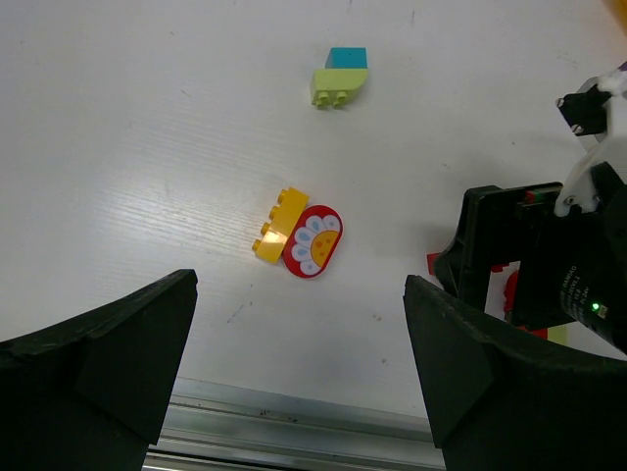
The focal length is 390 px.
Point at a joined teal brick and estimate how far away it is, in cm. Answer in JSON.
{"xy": [343, 58], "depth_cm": 33.4}
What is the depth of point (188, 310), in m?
0.144
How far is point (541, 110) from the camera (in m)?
0.392
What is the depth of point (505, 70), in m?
0.390
